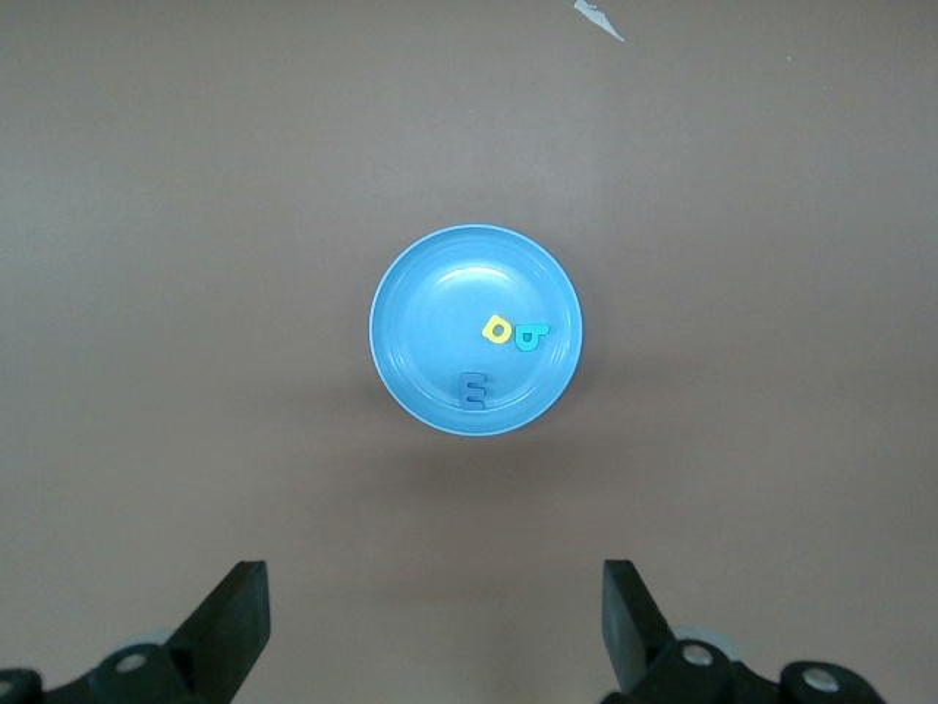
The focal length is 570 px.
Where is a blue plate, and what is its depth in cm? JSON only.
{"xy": [477, 321], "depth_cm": 54.5}
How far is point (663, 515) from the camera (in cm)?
57.3
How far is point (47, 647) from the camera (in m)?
0.620
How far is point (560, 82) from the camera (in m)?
0.513
